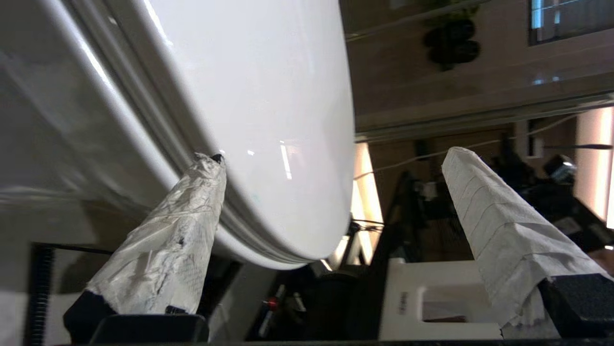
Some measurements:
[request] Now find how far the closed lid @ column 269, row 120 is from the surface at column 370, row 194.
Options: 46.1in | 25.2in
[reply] 46.1in
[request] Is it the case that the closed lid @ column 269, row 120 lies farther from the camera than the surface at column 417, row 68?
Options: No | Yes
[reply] No
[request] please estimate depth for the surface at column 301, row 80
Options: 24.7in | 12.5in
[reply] 12.5in
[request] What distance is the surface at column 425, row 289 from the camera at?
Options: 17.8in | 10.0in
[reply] 17.8in
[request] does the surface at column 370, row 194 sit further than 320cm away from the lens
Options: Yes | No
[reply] No
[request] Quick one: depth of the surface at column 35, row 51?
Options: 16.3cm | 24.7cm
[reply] 16.3cm
